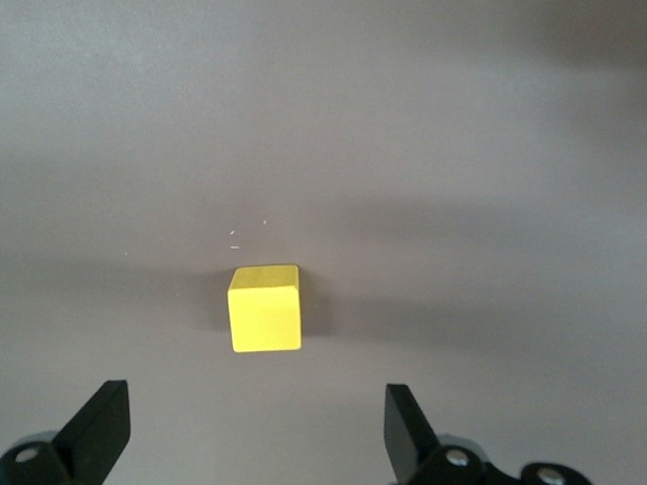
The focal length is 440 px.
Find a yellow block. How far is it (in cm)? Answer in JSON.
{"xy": [262, 295], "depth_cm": 30.4}
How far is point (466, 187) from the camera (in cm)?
32.6
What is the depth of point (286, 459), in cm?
39.7
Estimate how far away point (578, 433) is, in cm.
38.0
